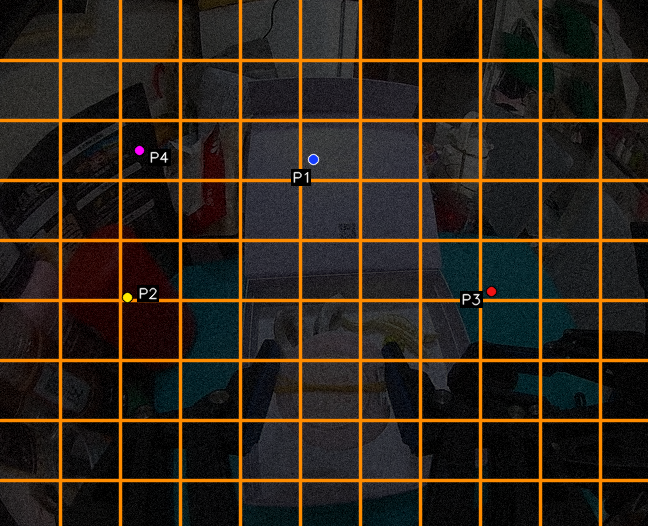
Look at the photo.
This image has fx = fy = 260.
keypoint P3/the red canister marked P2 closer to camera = the red canister marked P2
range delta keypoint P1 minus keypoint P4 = 8.5 cm
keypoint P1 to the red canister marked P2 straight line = 24.8 cm
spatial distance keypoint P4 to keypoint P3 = 49.2 cm
